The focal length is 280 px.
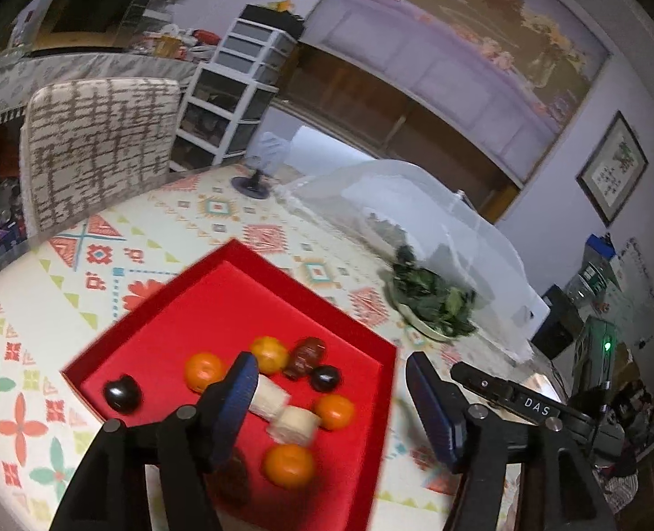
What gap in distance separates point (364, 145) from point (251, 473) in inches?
61.33

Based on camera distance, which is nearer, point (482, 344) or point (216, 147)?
point (482, 344)

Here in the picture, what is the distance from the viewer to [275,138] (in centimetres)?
45.5

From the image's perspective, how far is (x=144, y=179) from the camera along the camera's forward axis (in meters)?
0.53

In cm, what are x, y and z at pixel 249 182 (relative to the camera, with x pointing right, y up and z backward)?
(-14.9, 16.1, -50.6)

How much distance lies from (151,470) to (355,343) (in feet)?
0.82

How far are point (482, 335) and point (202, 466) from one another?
2.036 feet

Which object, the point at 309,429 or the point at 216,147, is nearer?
the point at 309,429

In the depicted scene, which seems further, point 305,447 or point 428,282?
point 428,282

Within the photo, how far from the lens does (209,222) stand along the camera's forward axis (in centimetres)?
35.5

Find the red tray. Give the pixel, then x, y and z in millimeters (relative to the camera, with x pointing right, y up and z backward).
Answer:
(381, 434), at (48, -148, -207)

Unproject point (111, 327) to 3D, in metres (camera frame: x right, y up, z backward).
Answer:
(-0.153, -0.041, -0.148)

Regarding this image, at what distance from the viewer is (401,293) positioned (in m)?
0.43

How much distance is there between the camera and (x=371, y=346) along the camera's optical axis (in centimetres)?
30.7

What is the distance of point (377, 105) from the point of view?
4.482 ft

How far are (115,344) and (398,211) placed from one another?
57.9cm

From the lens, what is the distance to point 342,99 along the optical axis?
55.28 inches

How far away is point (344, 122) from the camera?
4.774ft
